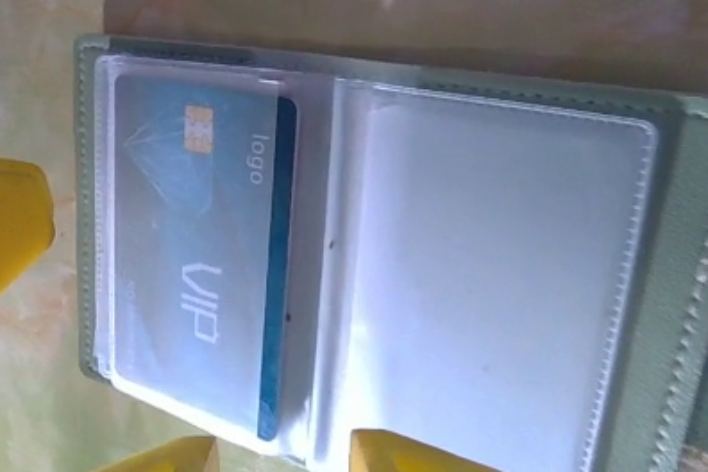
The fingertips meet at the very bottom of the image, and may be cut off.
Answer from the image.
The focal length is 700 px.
<question>Sighting down the gripper, is the blue credit card at (204, 256) within 5.1 centimeters of that line? True or false?</question>
<answer>True.</answer>
<question>Approach-axis distance from fingertips to the blue credit card at (204, 256), please.</question>
<answer>7.9 centimeters.</answer>
